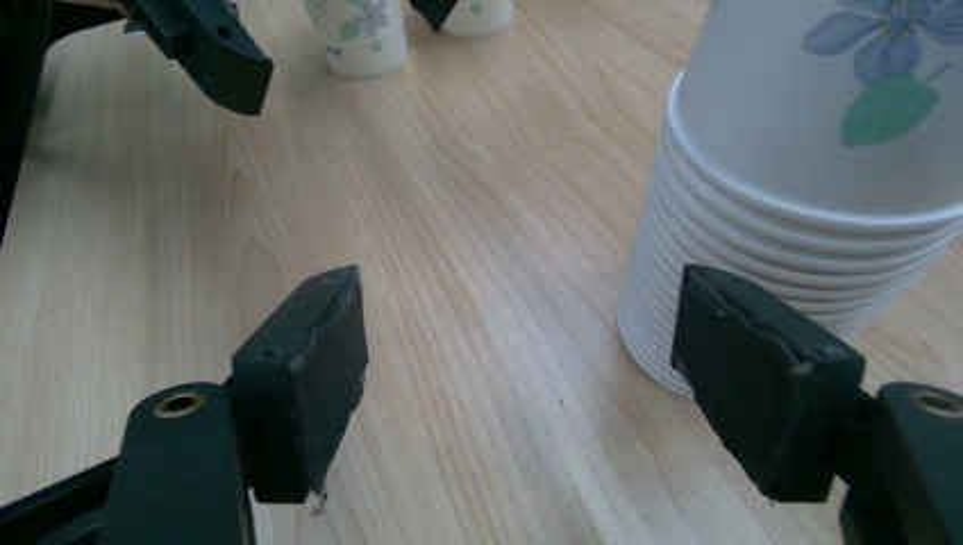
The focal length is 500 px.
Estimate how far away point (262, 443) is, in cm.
6.8
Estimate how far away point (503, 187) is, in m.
0.251
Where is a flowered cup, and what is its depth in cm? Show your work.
Location: (359, 26)
Edges: (321, 39), (405, 39)
Apparent size = 405 - 321 = 84 px
Actual size ≈ 5.2 cm
Distance from the camera = focal length · actual size / apparent size = 500 · 5.2 / 84 = 31.0 cm
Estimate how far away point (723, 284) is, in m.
0.089
